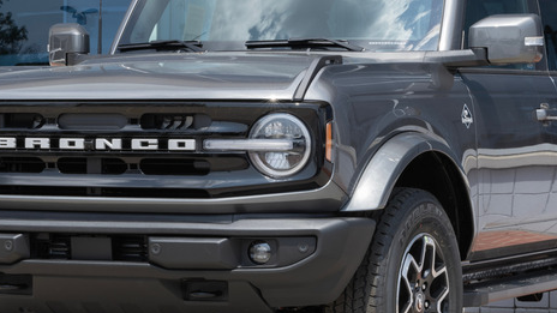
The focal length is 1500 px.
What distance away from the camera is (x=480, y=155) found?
21.8 ft

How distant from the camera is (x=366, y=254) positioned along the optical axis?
570 centimetres

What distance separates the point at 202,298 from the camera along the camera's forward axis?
5554 millimetres

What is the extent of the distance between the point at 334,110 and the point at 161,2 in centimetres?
213

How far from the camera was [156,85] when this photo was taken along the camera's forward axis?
18.6ft

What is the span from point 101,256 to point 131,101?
593 millimetres

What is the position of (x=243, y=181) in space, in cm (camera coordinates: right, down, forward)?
(-13, 9, 544)

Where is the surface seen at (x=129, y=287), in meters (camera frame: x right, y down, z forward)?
(-0.56, 0.49, 5.59)

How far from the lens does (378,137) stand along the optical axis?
5.80 m

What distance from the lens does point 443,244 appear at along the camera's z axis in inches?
243

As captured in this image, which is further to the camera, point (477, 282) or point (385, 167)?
point (477, 282)

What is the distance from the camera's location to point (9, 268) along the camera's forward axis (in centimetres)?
575

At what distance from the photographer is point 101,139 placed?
5.68m

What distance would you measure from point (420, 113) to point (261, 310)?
44.4 inches

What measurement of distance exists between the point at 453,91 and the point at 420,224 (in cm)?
79

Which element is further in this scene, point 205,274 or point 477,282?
point 477,282

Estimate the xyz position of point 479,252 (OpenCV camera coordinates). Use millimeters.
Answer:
(910, 435, 6767)

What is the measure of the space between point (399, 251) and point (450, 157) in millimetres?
661

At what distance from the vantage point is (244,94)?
5494mm

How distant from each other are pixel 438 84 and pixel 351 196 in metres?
1.03
